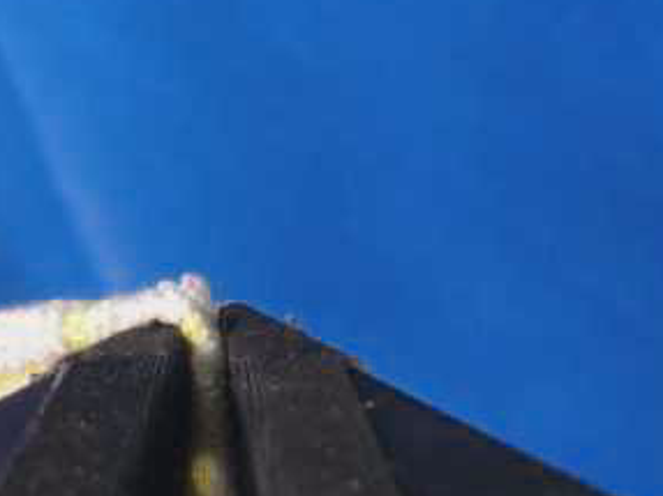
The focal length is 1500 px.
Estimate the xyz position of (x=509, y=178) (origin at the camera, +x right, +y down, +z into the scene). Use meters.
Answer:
(0.039, -0.015, 0.332)

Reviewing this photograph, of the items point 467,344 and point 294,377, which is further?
point 467,344

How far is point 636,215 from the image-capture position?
331 mm

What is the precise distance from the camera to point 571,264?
0.326m

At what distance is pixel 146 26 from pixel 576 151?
100 millimetres

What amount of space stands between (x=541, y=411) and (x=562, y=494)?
22.2 cm

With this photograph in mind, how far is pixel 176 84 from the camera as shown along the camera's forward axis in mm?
333

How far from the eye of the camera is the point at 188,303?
0.478 feet

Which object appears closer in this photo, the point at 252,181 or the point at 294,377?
the point at 294,377

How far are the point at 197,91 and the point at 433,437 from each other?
0.236 m

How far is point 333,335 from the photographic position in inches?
12.41

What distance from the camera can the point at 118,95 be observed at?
331 mm

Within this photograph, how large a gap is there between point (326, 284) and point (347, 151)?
0.105 feet

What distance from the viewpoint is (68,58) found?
33.4 cm

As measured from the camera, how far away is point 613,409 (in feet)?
1.031

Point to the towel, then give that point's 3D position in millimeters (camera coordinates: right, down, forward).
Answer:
(192, 314), at (-13, 6, 142)

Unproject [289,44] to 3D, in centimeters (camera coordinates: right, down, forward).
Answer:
(-0.9, -4.6, 33.9)

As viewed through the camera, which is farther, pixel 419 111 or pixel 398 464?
pixel 419 111
